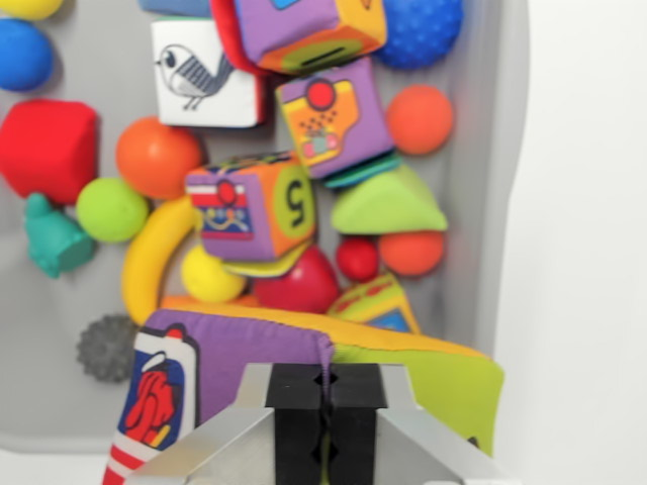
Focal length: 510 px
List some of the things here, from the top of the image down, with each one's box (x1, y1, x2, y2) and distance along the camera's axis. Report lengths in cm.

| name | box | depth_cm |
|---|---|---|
| blue ball | [375, 0, 464, 70] | 40.4 |
| colorful soft cube | [237, 0, 386, 74] | 35.8 |
| gray plastic bin | [0, 0, 529, 453] | 49.2 |
| white bird cube | [152, 17, 264, 128] | 40.8 |
| blue ball | [0, 19, 54, 92] | 42.4 |
| colorful soft cube | [277, 58, 394, 179] | 41.1 |
| orange ball | [386, 85, 454, 155] | 43.9 |
| red cube | [0, 100, 97, 205] | 47.1 |
| orange ball | [116, 117, 202, 200] | 44.0 |
| colorful soft cube | [187, 152, 316, 262] | 41.8 |
| teal toy | [324, 153, 402, 189] | 43.2 |
| green ball | [77, 178, 149, 243] | 46.8 |
| teal toy | [24, 193, 95, 278] | 47.0 |
| yellow toy banana | [121, 196, 196, 325] | 50.5 |
| orange ball | [378, 231, 444, 276] | 47.6 |
| yellow ball | [181, 245, 246, 303] | 48.6 |
| colorful soft cube | [329, 273, 421, 334] | 46.9 |
| gray spiky ball | [77, 315, 137, 383] | 49.8 |

